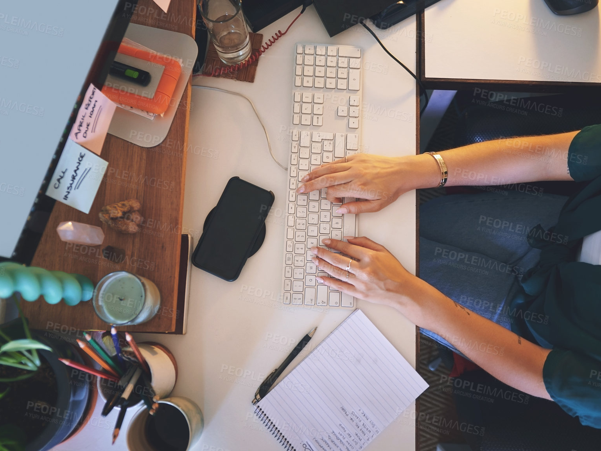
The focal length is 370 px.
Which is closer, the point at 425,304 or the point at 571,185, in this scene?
the point at 425,304

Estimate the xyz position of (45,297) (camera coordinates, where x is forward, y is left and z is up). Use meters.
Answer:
(0.59, 0.40, -0.11)

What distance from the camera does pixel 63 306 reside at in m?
0.68

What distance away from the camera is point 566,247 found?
0.86 meters

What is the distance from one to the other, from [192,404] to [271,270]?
0.99 feet

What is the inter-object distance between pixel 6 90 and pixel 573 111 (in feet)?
3.94

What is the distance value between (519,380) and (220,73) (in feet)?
3.01

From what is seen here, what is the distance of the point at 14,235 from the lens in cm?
51

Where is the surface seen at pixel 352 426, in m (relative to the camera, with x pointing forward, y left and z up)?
(0.74, -0.10, -0.40)

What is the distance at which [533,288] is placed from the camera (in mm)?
877

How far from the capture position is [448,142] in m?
1.33

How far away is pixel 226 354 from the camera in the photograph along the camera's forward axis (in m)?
0.78

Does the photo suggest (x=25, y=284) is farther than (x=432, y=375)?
No

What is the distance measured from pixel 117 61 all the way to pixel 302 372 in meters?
0.73

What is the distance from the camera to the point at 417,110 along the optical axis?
0.86 meters

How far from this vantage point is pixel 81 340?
22.6 inches

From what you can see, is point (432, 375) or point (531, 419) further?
point (432, 375)

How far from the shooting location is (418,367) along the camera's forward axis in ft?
2.52

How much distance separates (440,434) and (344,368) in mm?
924

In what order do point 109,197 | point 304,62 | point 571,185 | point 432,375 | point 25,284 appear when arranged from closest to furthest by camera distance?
point 25,284 → point 109,197 → point 304,62 → point 571,185 → point 432,375

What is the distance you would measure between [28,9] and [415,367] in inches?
34.2

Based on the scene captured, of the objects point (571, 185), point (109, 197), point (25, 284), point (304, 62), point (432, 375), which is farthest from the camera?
point (432, 375)

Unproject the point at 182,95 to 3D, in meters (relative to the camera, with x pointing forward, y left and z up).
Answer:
(0.78, 0.25, 0.27)
